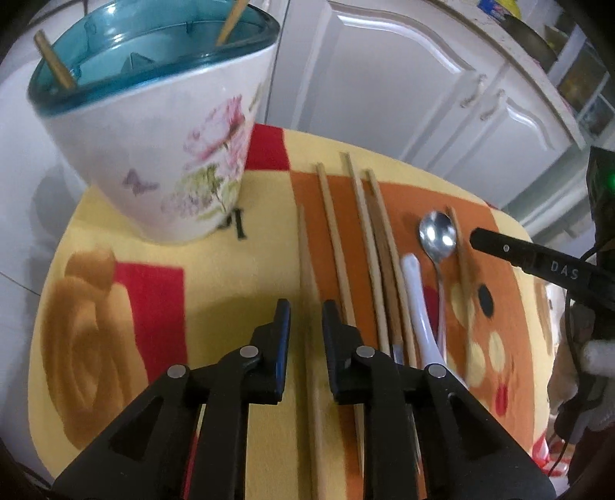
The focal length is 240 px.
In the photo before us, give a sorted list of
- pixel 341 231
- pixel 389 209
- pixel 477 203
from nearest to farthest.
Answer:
pixel 341 231, pixel 389 209, pixel 477 203

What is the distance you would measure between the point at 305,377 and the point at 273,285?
5.8cm

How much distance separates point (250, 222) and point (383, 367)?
123mm

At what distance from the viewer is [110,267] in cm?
12.0

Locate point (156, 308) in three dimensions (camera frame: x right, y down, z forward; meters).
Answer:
(-0.089, 0.034, 0.119)

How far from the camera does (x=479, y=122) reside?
395 millimetres

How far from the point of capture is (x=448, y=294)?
168 mm

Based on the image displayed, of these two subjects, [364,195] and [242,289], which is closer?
[242,289]

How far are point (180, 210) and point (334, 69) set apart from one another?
431mm

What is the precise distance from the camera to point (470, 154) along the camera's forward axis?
1.618 ft

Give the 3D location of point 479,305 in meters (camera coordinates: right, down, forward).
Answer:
(0.162, 0.050, 0.172)

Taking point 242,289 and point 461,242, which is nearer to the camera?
point 242,289

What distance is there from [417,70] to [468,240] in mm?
371

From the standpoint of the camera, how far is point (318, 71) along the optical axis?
14.29 inches

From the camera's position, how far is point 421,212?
20.0 cm

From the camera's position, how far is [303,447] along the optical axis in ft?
0.335

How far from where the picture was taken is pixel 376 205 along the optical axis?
0.184 metres
